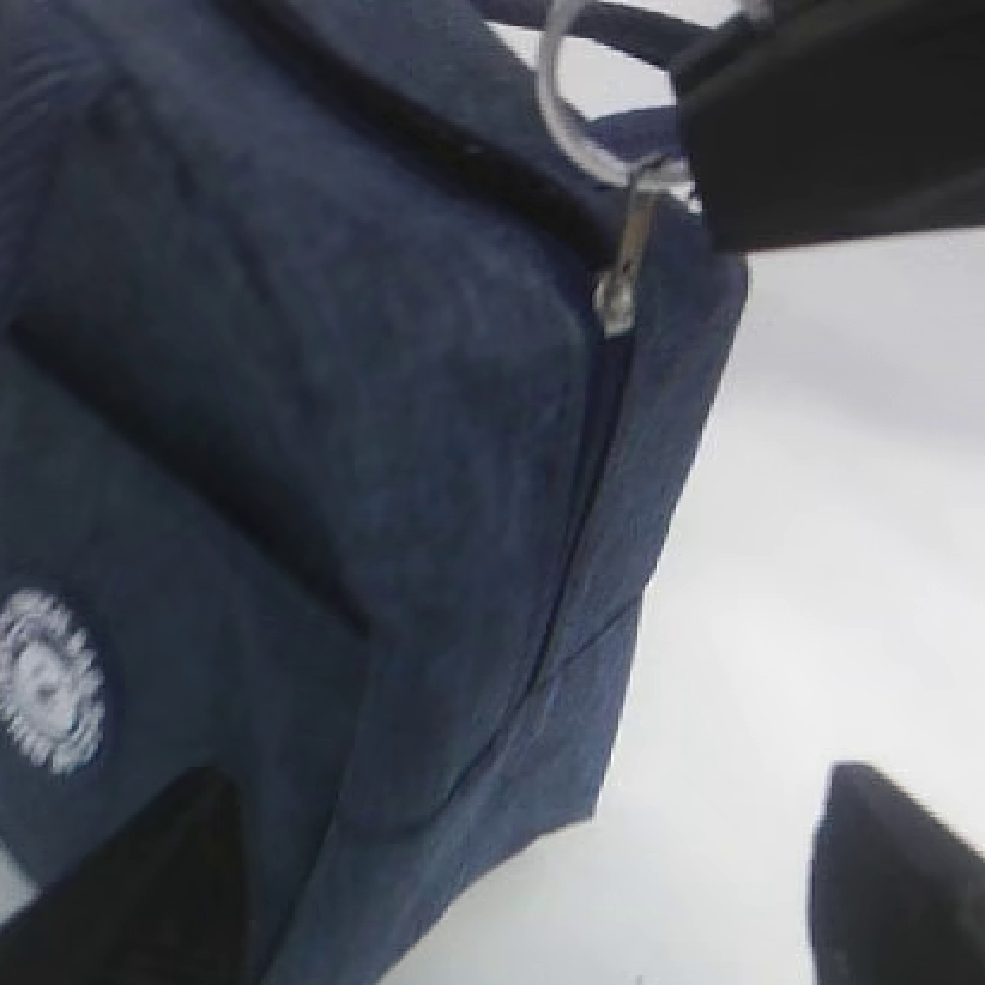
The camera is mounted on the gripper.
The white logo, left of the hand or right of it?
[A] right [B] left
[B]

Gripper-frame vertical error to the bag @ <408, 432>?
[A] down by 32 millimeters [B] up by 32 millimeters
[B]

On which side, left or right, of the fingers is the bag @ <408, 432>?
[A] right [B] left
[B]

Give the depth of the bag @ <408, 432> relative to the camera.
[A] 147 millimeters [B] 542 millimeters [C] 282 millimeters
[A]

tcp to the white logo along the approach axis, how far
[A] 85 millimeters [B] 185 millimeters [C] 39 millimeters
[A]

